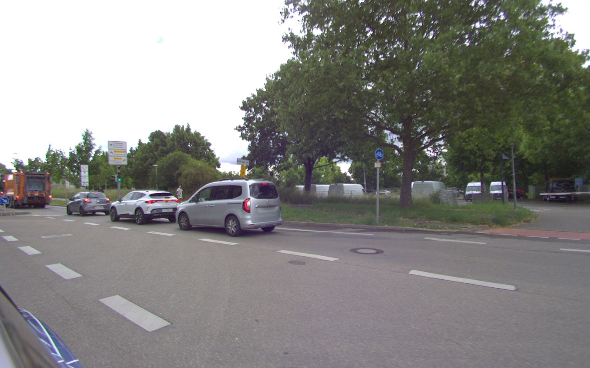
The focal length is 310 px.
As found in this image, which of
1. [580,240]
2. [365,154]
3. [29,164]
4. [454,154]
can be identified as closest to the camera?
[580,240]

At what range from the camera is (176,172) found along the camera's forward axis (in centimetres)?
3273

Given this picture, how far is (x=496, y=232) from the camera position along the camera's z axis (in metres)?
9.97

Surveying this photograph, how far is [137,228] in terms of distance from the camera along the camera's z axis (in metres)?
12.7

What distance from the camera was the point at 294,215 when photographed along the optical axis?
48.1 ft

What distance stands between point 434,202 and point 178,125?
33.2m

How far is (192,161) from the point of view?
32.7m

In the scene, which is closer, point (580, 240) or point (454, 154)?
point (580, 240)

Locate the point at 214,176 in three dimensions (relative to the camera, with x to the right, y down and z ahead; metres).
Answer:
(-8.22, -0.63, 32.97)

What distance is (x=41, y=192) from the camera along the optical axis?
97.6ft

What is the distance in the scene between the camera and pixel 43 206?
30378 millimetres

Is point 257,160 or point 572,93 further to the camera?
point 257,160

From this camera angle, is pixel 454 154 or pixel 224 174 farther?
pixel 224 174

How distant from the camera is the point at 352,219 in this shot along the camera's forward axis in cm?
1294

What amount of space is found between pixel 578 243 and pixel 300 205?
36.5ft

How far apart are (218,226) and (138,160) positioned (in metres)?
37.7

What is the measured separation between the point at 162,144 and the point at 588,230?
43864 millimetres

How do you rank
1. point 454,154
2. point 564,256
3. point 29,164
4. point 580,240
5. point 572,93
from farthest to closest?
point 29,164 > point 454,154 > point 572,93 > point 580,240 > point 564,256

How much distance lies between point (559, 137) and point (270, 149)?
111 ft

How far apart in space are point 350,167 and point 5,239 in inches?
2043

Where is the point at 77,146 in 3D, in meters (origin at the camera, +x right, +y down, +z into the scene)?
(-22.05, -3.66, 31.73)

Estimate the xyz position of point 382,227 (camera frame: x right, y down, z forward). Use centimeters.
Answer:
(335, 157, 1121)

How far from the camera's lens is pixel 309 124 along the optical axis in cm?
1665
